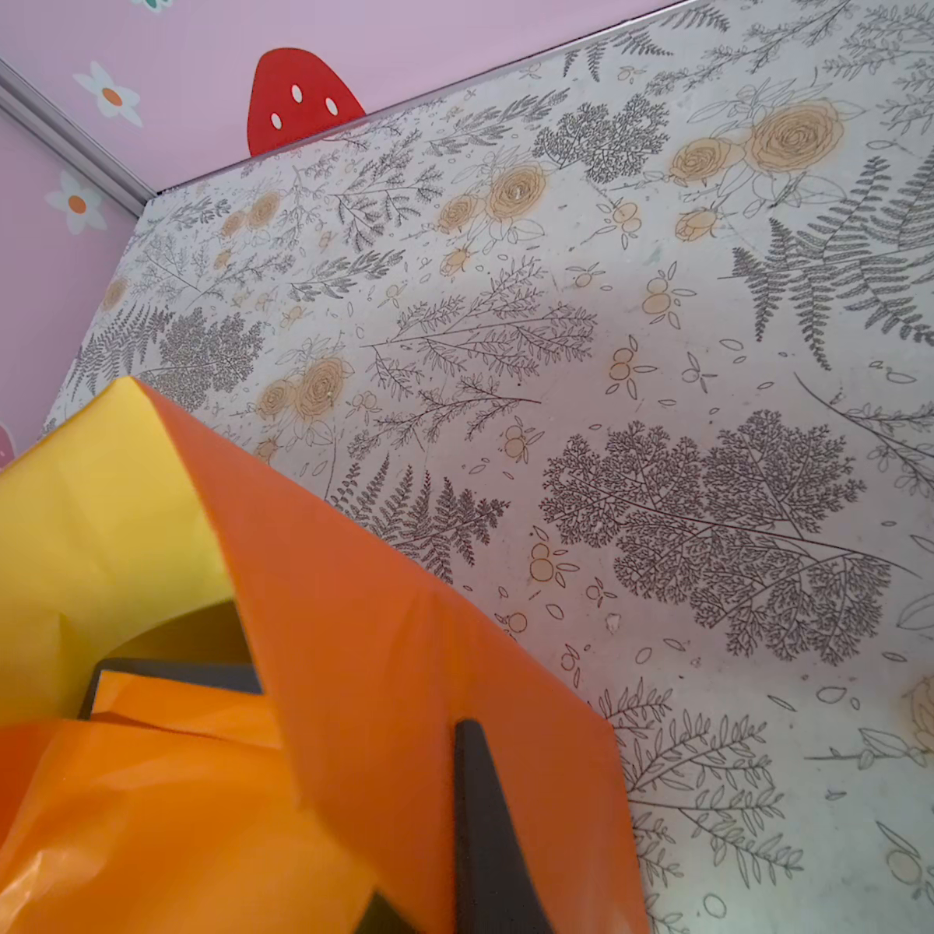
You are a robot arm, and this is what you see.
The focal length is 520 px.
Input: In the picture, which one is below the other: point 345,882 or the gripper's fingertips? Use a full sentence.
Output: In the picture, point 345,882 is below the gripper's fingertips.
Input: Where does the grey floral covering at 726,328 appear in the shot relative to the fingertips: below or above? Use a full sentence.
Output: In the shot, the grey floral covering at 726,328 is above the fingertips.
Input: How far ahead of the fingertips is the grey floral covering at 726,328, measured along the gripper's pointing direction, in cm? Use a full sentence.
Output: The grey floral covering at 726,328 lies ahead of the gripper tips, along the gripper axis, by 17.7cm.
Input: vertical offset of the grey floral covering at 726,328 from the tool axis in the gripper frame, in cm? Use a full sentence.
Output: For the arm to point straight at the grey floral covering at 726,328, its up/down shift in the gripper frame is 3.0cm up.
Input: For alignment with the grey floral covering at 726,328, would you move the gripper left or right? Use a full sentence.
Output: In the photo, the grey floral covering at 726,328 is found to the right of the gripper.
